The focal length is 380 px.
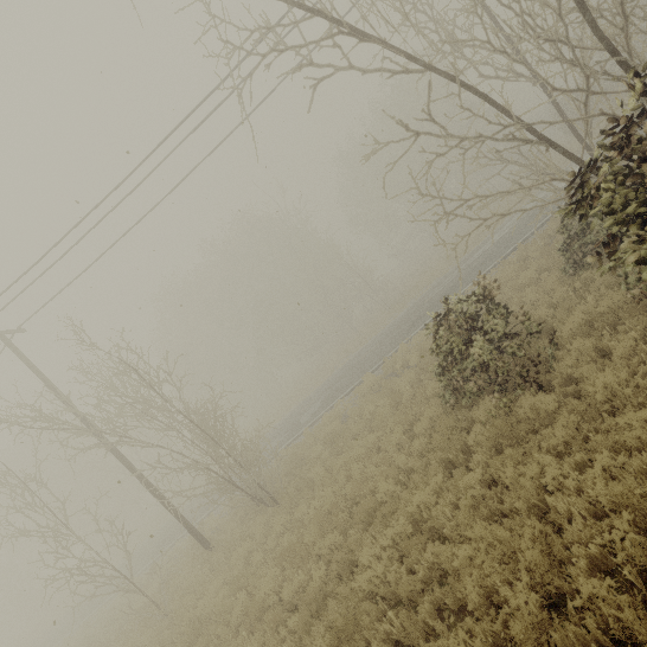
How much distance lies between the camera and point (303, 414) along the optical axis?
2201 centimetres

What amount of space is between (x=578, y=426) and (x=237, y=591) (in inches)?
355

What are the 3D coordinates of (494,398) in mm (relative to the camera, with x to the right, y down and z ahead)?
(3682, 1663, 8398)

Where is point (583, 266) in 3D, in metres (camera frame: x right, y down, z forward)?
(6.65, -1.44, 10.27)

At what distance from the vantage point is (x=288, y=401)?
1222 inches

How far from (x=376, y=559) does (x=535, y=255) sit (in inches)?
478

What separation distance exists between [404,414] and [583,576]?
24.1 ft

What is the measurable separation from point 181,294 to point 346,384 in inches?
1090

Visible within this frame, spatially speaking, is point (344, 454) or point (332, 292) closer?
point (344, 454)

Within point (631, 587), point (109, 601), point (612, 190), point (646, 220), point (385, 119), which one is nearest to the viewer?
point (631, 587)

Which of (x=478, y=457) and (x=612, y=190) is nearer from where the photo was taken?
(x=612, y=190)

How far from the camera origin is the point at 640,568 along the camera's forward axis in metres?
4.13

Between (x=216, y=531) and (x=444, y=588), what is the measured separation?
13.6 meters

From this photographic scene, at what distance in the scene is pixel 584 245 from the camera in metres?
9.82

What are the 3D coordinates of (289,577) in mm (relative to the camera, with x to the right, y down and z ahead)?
(-826, 6051, 8676)

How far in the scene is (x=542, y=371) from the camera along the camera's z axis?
8086 mm

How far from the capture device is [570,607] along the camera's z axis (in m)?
4.09

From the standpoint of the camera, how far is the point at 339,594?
659 centimetres

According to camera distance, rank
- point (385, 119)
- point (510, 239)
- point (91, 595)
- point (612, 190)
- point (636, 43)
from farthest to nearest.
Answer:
1. point (385, 119)
2. point (636, 43)
3. point (510, 239)
4. point (91, 595)
5. point (612, 190)
